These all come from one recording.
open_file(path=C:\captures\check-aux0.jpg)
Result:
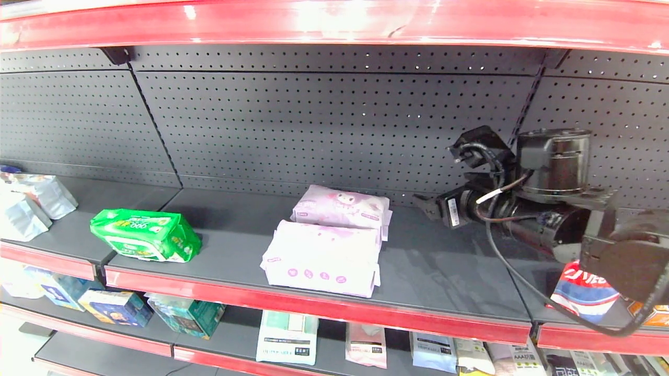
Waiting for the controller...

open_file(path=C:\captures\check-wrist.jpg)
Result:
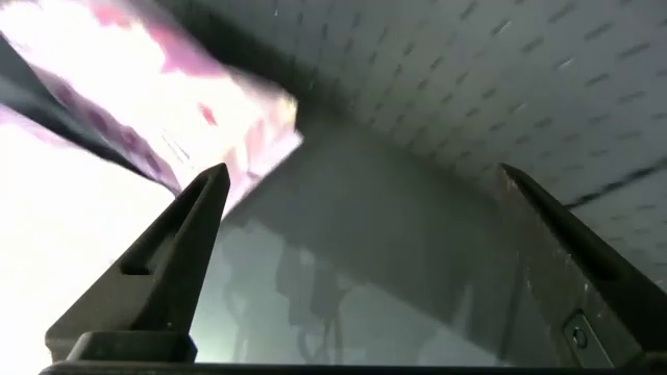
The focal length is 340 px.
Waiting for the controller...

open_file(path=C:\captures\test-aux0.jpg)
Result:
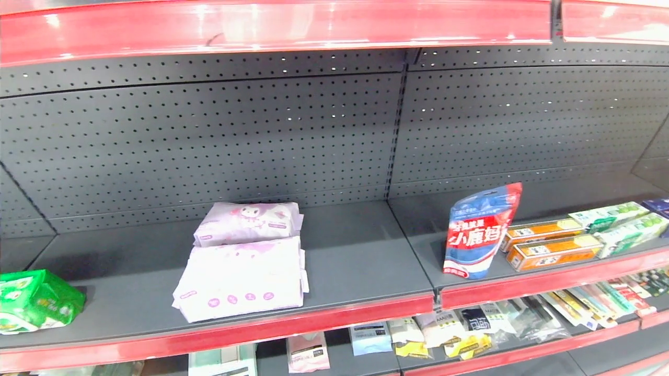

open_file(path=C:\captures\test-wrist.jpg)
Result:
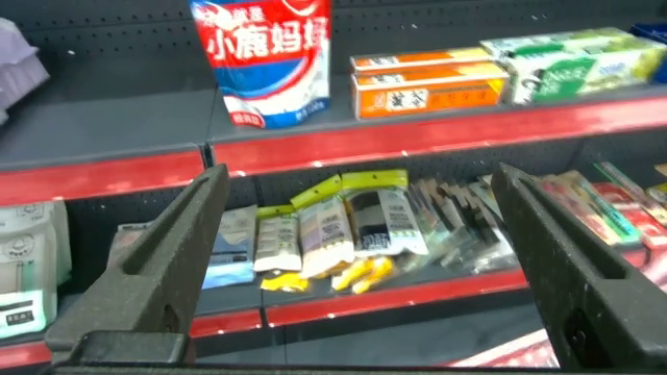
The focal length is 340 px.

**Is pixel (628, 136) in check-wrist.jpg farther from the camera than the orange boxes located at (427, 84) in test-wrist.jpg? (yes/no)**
no

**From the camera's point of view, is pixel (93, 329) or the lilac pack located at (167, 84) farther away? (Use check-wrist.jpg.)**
the lilac pack located at (167, 84)

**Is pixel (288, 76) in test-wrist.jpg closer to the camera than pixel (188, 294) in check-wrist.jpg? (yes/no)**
no

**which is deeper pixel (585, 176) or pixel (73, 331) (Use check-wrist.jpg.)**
pixel (585, 176)

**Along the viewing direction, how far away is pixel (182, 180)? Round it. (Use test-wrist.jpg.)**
roughly 40 cm

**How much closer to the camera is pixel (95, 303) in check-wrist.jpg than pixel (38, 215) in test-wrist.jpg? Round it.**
66 cm

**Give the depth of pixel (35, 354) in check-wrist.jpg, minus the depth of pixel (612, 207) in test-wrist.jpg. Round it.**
-75 cm

